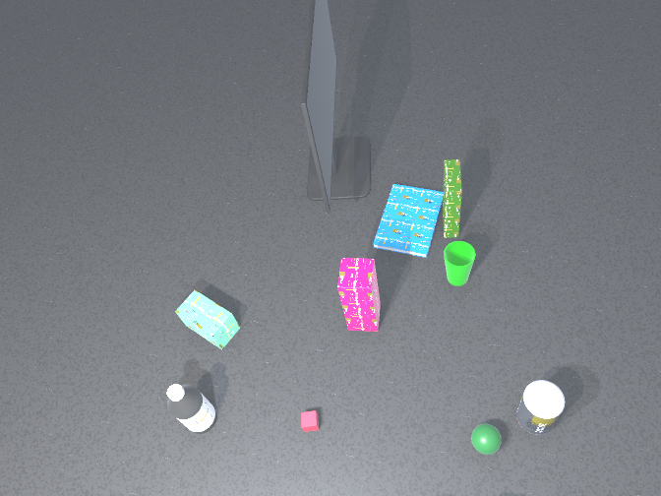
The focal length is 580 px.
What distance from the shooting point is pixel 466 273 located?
1.290 meters

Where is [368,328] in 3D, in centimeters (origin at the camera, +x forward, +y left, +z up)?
(129.8, -8.6, -18.0)

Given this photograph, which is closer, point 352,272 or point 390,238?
point 352,272

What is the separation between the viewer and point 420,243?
4.611ft

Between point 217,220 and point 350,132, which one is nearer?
point 217,220

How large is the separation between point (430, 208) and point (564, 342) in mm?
456

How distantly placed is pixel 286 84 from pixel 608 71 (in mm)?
960

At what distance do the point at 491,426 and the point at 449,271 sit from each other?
35.1cm

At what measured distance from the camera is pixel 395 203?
4.870 feet

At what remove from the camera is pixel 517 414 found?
1.141 metres

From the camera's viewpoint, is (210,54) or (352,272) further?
(210,54)

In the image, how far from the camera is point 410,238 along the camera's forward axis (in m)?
1.417

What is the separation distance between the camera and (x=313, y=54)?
3.869ft

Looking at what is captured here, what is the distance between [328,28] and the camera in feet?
4.754

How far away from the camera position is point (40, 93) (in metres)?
1.965

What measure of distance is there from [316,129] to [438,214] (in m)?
0.437

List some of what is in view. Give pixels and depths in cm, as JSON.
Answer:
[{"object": "box", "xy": [451, 198], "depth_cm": 129.3}, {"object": "ball", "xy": [486, 439], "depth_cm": 109.0}, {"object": "book", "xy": [409, 220], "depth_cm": 144.7}, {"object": "bottle", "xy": [191, 407], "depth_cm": 113.7}]

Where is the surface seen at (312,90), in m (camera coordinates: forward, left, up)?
(1.144, 0.035, 0.312)
